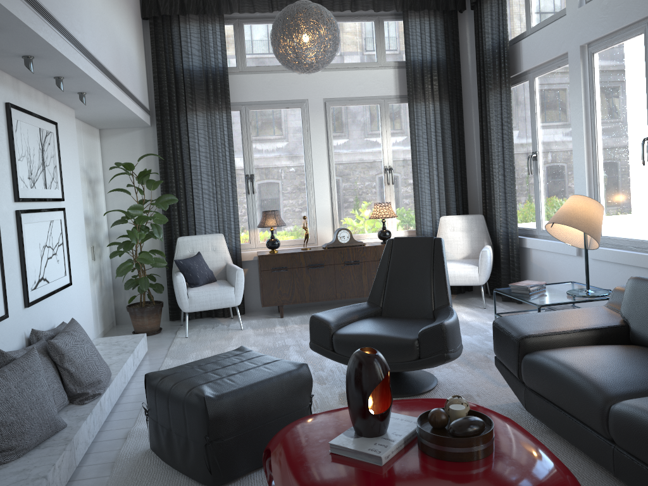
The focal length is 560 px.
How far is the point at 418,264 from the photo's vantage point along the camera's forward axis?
138 inches

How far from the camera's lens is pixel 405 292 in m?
3.49

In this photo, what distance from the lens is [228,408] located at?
2238 millimetres

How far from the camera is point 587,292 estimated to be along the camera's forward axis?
3389 mm

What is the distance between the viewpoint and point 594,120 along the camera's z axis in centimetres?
406

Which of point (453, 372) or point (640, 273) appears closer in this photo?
point (453, 372)

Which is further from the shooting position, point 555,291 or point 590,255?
point 590,255

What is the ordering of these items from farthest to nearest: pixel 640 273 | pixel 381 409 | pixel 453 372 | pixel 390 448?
pixel 640 273 → pixel 453 372 → pixel 381 409 → pixel 390 448

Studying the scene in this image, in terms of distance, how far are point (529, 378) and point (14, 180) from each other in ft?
9.05

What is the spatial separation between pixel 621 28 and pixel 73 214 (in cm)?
395

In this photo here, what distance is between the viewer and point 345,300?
18.9 ft

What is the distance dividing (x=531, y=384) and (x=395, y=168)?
3.53 meters

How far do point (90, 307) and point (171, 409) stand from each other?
86.7 inches

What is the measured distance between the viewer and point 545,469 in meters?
1.65

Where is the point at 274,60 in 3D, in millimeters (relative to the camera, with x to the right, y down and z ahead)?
(-495, -1596, 5592)

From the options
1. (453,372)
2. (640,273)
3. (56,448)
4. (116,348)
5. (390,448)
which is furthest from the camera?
(116,348)

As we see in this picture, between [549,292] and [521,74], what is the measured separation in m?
2.35

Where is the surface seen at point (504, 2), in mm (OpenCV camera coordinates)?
(1598, -1932, 4978)

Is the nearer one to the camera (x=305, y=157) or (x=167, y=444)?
(x=167, y=444)

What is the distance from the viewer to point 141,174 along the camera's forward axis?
4851 mm

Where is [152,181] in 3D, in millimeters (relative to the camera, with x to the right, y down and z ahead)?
(-1466, -336, 4801)

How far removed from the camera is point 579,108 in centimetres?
418

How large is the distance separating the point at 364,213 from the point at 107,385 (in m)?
3.28
